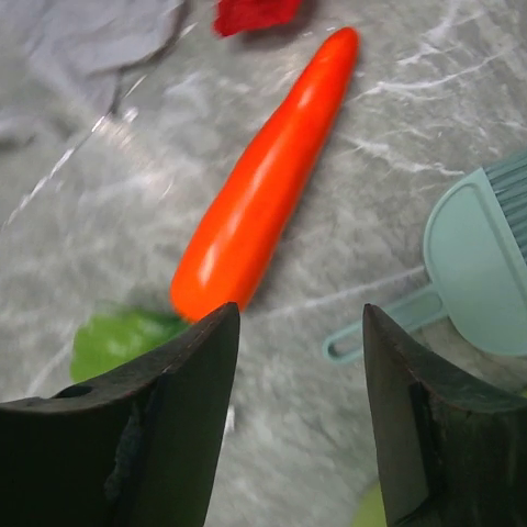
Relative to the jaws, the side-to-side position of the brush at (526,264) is 13.1 cm to the right.
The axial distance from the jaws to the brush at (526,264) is 8.3 cm.
